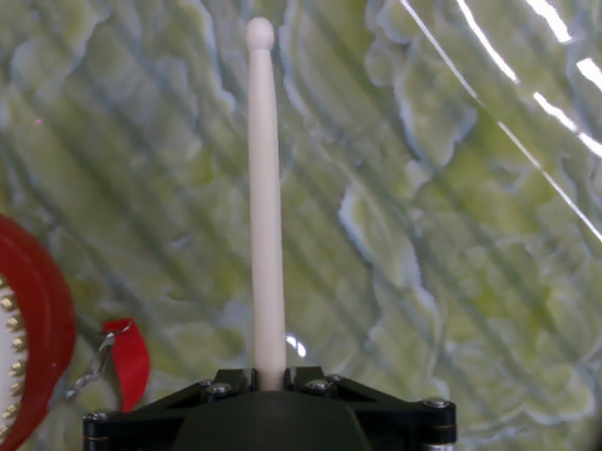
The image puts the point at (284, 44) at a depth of 42.4 cm.
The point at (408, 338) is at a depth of 44.6 cm.
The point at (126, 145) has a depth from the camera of 41.6 cm.
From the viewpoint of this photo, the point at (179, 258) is 42.5 cm away.
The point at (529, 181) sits 44.8 cm from the camera.
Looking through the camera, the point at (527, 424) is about 45.9 cm away.
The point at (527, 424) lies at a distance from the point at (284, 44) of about 35.2 cm.
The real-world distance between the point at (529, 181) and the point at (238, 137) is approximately 22.6 cm.
